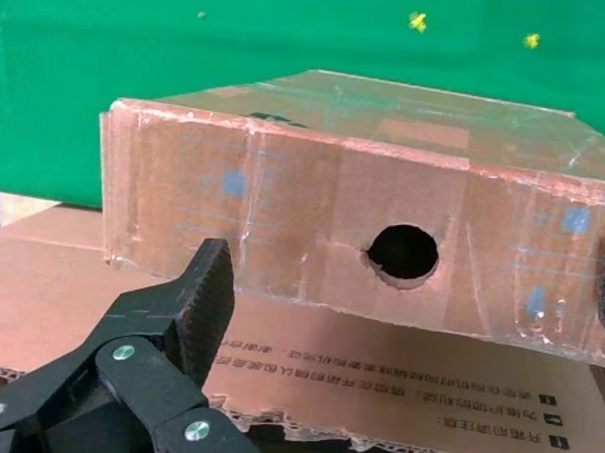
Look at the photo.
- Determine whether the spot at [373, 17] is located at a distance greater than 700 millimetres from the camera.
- No.
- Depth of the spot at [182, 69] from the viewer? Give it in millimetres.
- Roughly 391 millimetres.
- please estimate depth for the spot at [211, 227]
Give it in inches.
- Roughly 6.9 inches.
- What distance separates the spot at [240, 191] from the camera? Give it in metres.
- Roughly 0.170 metres.
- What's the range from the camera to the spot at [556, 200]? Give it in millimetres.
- Roughly 148 millimetres.
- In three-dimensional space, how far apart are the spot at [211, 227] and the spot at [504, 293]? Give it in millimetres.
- Roughly 88 millimetres.
